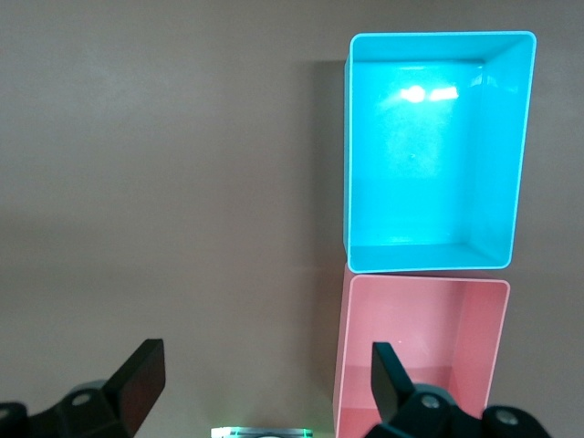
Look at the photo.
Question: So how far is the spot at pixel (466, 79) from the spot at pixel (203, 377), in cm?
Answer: About 64.3 cm apart.

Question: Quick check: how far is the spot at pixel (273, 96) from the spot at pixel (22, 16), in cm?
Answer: ~34.2 cm

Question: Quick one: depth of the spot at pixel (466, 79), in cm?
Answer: The spot at pixel (466, 79) sits about 50.0 cm away.

